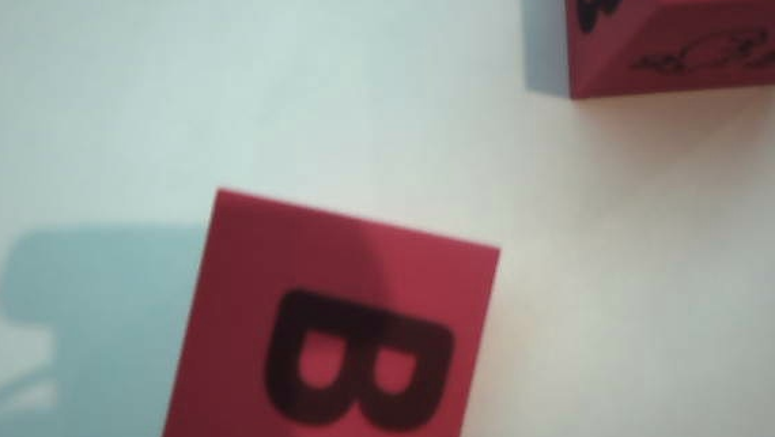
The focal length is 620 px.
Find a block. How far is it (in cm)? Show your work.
Position in the image: (332, 341)
Edges: (188, 330), (468, 392)
Size in the image = sqrt((468 - 188)**2 + (392 - 330)**2) = 287 px
Actual size ~ 5.1 cm
Distance from the camera = focal length * actual size / size in the image = 620 * 5.1 / 287 = 11.0 cm
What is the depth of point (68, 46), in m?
0.163
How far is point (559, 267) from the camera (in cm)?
15.5
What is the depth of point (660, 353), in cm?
15.3
